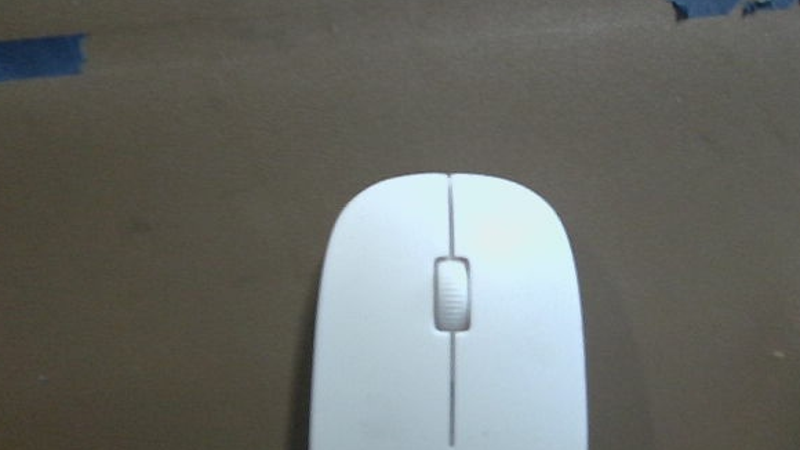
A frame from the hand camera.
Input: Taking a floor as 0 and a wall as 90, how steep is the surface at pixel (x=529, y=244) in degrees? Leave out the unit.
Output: 21
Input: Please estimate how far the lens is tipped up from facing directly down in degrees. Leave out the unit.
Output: 1
